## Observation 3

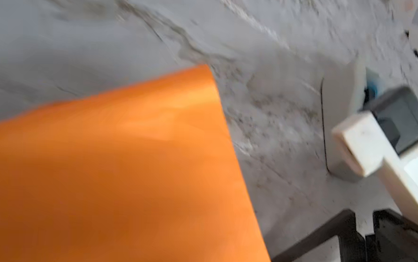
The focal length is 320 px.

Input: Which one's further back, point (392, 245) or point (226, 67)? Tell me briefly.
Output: The farther one is point (226, 67).
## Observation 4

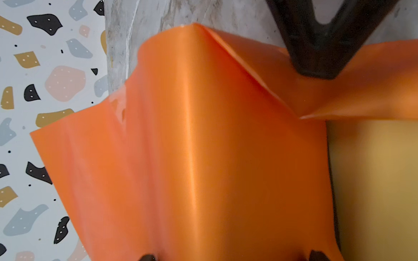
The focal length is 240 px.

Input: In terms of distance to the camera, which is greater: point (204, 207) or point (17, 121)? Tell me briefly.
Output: Farther: point (17, 121)
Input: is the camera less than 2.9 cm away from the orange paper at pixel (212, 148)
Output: No
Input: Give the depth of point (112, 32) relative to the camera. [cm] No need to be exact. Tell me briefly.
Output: I'd say 39 cm.
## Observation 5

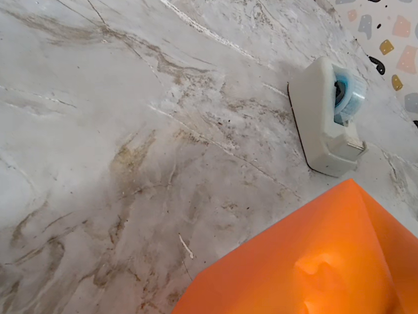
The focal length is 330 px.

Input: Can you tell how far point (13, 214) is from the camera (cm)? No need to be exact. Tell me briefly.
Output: 19 cm, roughly.
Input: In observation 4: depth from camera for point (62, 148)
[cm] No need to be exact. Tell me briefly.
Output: Depth: 15 cm.
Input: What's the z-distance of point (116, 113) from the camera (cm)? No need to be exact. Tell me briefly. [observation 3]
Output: 15 cm, roughly.
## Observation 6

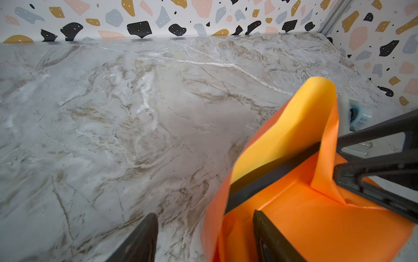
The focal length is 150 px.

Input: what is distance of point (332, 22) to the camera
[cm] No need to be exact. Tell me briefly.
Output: 54 cm.
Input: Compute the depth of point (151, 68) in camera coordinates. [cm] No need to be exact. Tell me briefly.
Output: Close to 33 cm.
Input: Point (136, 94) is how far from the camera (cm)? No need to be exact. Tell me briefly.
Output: I'd estimate 29 cm.
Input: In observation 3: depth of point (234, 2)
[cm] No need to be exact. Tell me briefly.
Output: Approximately 36 cm.
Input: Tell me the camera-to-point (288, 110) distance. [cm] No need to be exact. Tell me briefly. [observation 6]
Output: That's 11 cm.
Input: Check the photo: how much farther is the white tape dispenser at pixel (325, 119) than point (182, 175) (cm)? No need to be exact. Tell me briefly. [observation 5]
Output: Just about 9 cm.
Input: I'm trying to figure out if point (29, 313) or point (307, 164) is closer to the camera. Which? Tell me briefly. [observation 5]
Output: Looks like point (29, 313).
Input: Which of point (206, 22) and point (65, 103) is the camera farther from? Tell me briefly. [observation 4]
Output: Point (65, 103), it's more distant.
